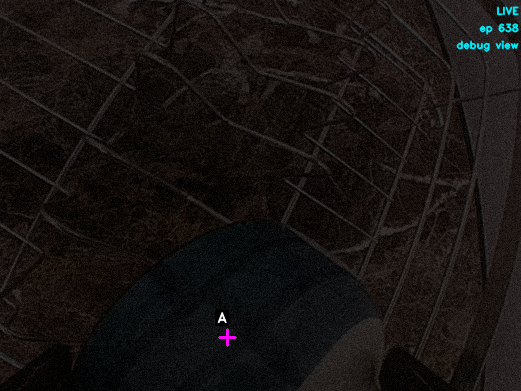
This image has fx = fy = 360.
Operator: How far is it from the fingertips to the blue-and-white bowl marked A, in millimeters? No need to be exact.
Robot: 34
